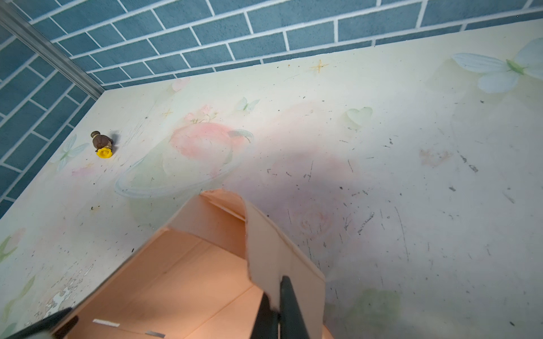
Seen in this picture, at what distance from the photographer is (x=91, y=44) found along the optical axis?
1.563 feet

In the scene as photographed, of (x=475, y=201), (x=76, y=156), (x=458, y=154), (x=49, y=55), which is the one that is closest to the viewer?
(x=475, y=201)

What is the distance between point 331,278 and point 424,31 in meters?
0.39

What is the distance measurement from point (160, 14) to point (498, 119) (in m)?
0.56

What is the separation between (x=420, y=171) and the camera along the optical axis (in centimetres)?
21.4

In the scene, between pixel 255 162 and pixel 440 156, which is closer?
pixel 440 156

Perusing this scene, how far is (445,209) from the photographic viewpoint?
19.0 cm

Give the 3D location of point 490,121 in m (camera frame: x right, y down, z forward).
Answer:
(0.245, -0.061, 0.218)

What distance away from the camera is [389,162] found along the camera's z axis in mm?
229

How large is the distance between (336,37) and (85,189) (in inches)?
21.74

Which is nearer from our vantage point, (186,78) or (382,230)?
(382,230)

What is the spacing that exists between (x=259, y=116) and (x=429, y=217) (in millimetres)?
268

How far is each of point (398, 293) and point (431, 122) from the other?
19.4cm

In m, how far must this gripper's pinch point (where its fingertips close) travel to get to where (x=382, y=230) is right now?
0.15

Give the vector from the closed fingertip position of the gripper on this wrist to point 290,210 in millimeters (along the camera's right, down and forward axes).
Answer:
(19, -12, 141)

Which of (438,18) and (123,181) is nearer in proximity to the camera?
(438,18)

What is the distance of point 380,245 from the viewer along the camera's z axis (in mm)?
192

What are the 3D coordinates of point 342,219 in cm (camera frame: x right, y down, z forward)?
(7.4, 4.4, 21.4)

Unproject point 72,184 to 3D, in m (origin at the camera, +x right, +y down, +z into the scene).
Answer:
(-0.425, 0.014, 0.398)

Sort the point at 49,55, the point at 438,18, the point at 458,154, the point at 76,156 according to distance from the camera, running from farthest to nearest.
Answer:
the point at 49,55 > the point at 76,156 > the point at 438,18 > the point at 458,154

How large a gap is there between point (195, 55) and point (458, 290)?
1.842ft

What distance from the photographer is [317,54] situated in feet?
1.24

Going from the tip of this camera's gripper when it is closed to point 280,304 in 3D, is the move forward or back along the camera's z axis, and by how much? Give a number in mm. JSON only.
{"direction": "back", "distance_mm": 20}

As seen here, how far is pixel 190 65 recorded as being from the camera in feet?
1.52

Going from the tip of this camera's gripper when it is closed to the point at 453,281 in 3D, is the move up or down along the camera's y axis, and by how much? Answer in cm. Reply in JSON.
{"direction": "down", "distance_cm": 3.3}

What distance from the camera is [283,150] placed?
0.28 m

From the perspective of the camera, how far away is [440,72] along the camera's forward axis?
0.27m
